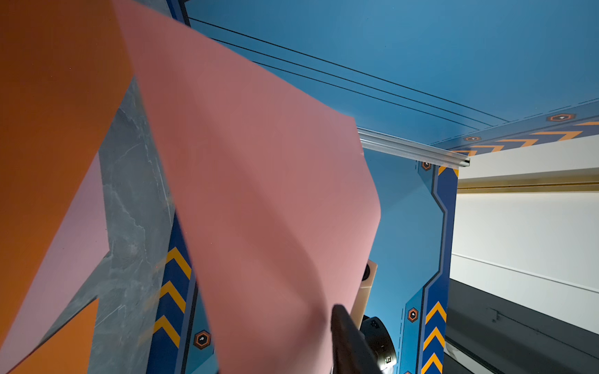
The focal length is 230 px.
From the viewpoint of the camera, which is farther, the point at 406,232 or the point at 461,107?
the point at 406,232

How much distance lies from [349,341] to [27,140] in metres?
0.22

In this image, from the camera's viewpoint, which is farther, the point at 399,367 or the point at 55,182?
the point at 399,367

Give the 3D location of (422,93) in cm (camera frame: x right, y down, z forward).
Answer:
(26.4, -18.8, 49.7)

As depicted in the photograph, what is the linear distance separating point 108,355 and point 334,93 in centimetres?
60.3

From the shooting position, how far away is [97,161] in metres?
0.23

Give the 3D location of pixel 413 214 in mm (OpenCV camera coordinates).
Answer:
(403, 92, 819)

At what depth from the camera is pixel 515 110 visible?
50.3 centimetres

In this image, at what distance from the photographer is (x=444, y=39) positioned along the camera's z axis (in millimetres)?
344

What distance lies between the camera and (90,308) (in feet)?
0.86

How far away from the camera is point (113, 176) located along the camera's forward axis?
26.3 cm

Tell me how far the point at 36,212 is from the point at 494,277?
2373 mm

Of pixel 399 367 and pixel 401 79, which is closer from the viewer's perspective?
pixel 401 79

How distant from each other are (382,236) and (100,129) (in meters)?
0.76

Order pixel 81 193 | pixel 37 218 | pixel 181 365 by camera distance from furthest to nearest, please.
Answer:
pixel 181 365 → pixel 81 193 → pixel 37 218

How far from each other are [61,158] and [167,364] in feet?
2.08

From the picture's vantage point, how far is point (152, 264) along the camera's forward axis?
1.500ft

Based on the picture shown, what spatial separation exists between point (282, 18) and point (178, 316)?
685mm

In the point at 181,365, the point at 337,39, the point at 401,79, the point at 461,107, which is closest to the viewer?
the point at 337,39

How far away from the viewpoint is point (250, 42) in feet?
1.40

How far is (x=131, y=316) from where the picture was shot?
392 millimetres

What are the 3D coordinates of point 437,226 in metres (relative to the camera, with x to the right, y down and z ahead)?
(0.503, 0.133, 0.843)

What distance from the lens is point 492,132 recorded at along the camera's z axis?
2.055 feet
